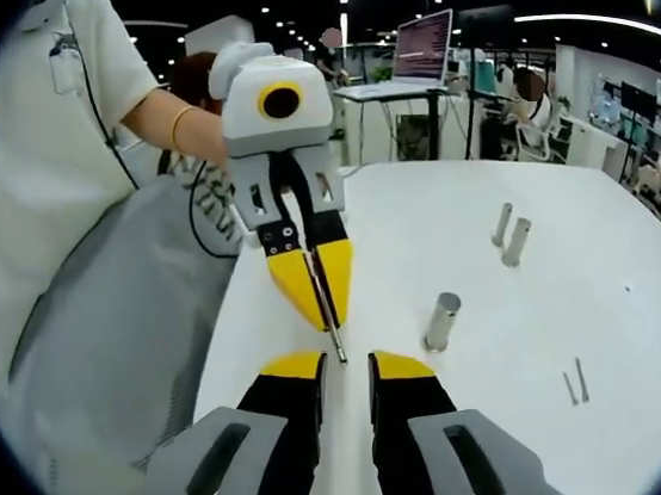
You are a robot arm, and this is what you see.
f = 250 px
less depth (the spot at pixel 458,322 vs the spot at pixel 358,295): The spot at pixel 458,322.
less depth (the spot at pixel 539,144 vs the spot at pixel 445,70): The spot at pixel 445,70.
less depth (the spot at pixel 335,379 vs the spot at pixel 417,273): The spot at pixel 335,379.
